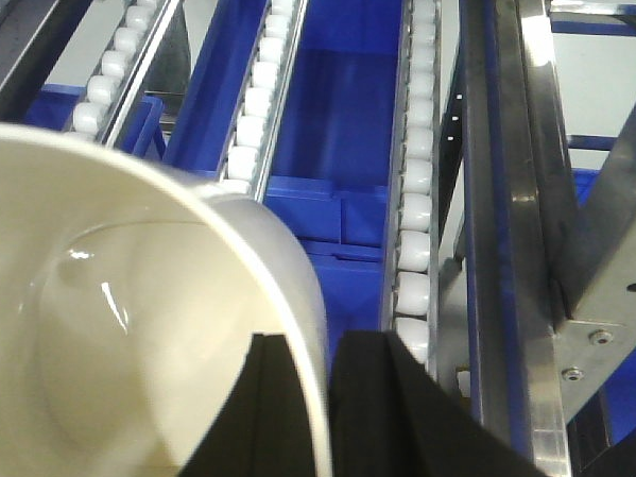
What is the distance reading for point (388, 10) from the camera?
0.93m

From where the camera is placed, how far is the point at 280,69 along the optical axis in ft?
1.62

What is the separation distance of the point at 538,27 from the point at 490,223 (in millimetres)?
220

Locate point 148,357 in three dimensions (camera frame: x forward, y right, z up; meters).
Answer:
(0.173, -0.055, -0.039)

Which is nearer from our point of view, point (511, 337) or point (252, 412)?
point (252, 412)

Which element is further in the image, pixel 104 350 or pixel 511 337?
pixel 511 337

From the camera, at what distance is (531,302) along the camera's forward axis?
0.34 m

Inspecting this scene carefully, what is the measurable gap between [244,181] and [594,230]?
0.841ft

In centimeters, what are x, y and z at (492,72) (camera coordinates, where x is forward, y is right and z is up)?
(47.0, 15.6, 14.9)

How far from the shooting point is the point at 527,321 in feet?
1.10

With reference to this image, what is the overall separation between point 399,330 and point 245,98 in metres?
0.25

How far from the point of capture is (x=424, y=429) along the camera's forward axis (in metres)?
0.08

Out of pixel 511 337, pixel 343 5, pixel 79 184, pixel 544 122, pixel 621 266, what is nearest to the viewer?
pixel 79 184

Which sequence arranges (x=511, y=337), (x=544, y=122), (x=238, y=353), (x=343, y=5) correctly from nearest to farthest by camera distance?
(x=238, y=353) < (x=511, y=337) < (x=544, y=122) < (x=343, y=5)

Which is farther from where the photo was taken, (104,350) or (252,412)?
(104,350)

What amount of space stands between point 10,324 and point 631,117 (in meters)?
0.28

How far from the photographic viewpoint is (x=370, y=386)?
9.1 cm

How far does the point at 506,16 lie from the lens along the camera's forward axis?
1.639ft

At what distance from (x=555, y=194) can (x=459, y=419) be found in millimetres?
346

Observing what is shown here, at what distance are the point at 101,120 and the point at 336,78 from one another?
56.1cm

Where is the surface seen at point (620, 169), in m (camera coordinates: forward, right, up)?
(0.266, 0.153, 0.035)

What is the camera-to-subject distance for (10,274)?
15.5 cm

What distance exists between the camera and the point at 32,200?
5.26 inches
